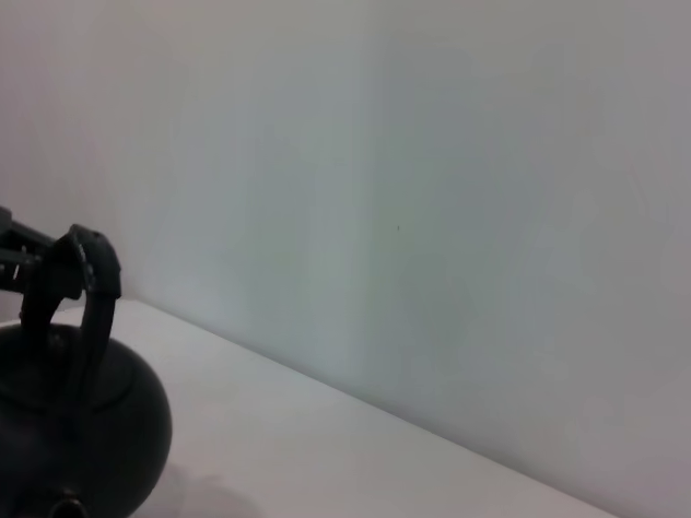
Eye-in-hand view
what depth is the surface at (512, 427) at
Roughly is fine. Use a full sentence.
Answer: The z-distance from the camera to the surface at (512, 427) is 47 cm.
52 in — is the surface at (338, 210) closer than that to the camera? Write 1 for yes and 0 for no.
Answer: 1
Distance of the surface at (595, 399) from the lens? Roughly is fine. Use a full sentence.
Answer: In camera coordinates, the surface at (595, 399) has a depth of 42 cm.
